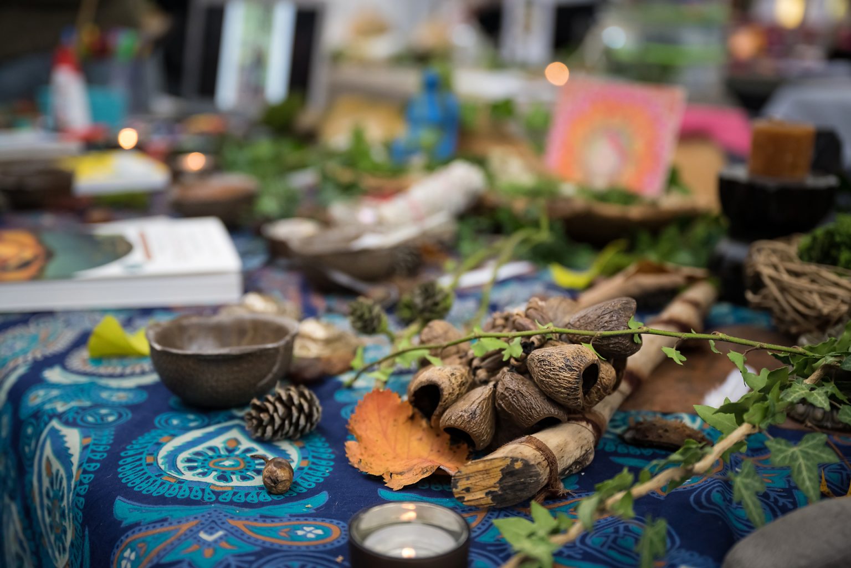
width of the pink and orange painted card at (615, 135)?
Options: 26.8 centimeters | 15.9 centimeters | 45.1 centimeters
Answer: 15.9 centimeters
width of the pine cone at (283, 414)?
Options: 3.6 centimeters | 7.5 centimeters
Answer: 3.6 centimeters
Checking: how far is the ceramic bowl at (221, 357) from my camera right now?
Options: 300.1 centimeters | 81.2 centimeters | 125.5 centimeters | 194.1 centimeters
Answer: 81.2 centimeters
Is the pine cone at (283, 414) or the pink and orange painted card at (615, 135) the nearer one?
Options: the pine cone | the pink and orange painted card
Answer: the pine cone
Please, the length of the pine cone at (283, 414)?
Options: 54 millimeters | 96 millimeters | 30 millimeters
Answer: 54 millimeters
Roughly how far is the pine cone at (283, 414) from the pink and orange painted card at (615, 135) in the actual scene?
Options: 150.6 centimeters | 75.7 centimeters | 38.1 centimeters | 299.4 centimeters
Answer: 75.7 centimeters
